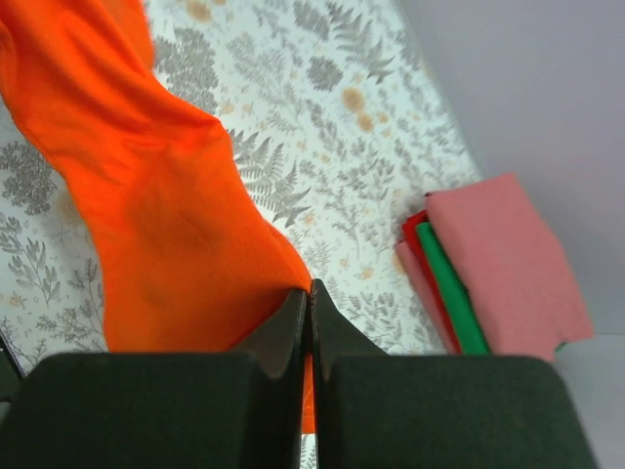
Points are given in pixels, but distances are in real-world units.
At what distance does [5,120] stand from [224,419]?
50.7 cm

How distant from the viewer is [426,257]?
54.1cm

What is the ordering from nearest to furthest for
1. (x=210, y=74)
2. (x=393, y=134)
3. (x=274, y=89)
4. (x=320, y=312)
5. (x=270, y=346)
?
(x=270, y=346) → (x=320, y=312) → (x=210, y=74) → (x=274, y=89) → (x=393, y=134)

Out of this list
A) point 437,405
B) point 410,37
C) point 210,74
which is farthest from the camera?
point 410,37

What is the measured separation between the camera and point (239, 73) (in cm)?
52.5

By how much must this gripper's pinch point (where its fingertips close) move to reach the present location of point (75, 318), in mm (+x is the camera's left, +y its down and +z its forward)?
(246, 64, 247)

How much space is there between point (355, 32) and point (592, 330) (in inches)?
23.14

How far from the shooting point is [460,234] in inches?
20.04

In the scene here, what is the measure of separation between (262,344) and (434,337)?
1.806 feet

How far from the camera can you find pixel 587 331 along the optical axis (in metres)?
0.555

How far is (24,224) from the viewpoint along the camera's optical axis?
0.392m

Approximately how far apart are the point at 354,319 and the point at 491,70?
459mm

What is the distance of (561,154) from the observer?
23.15 inches

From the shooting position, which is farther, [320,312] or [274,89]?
[274,89]

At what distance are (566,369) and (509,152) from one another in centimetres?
36.9

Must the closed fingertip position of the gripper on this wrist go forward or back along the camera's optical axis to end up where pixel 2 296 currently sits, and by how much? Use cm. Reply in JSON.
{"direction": "forward", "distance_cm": 22.5}

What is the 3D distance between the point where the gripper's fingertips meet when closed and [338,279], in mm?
387

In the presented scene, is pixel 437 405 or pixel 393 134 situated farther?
pixel 393 134

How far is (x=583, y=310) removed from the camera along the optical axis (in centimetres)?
55.9

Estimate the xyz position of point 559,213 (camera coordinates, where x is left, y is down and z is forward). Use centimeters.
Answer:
(-40.8, -4.2, 62.9)

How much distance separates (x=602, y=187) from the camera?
56.1 cm

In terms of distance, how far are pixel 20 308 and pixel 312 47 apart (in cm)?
50.8

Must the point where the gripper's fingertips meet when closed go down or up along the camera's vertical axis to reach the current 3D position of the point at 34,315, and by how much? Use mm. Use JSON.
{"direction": "down", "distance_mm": 58}

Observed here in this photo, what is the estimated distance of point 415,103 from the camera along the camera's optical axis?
2.150ft

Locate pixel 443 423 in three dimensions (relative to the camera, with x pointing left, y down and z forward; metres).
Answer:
(-0.010, 0.015, 0.030)

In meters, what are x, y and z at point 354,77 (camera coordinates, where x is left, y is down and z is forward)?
(-0.067, -0.257, 0.610)

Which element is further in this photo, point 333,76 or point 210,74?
point 333,76
